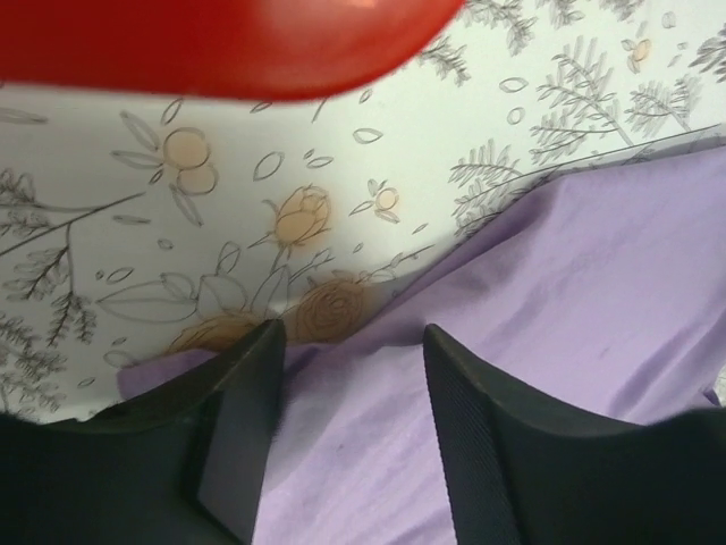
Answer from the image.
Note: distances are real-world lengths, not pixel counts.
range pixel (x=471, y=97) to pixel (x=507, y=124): 0.02m
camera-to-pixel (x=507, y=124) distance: 0.15m
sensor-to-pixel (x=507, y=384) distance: 0.09m
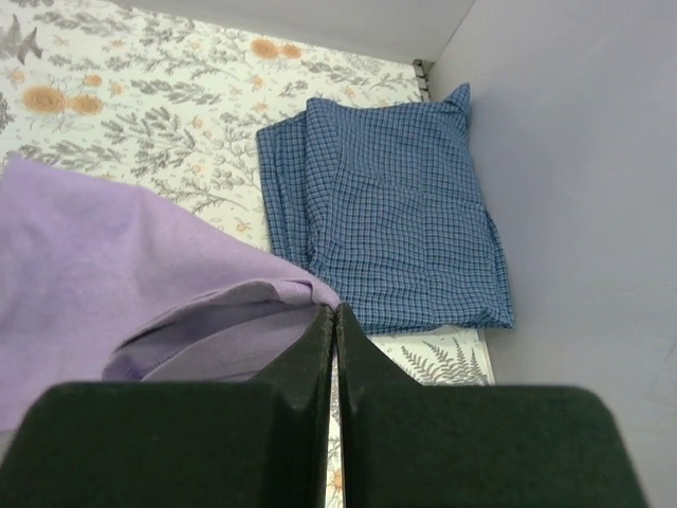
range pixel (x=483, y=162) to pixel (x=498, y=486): 0.61m
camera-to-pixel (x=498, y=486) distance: 0.03m
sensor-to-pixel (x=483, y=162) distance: 0.59m
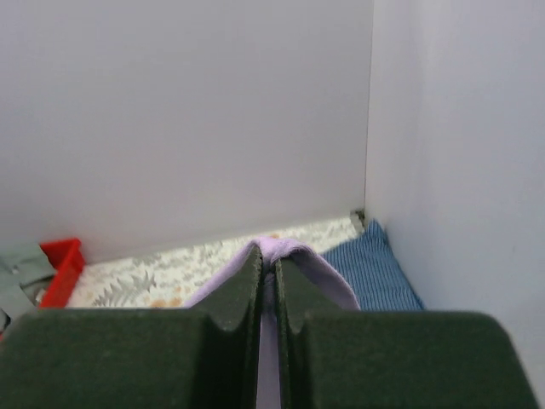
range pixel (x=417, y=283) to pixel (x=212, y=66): 0.59m
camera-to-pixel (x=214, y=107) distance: 0.72m
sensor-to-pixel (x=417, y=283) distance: 0.65m
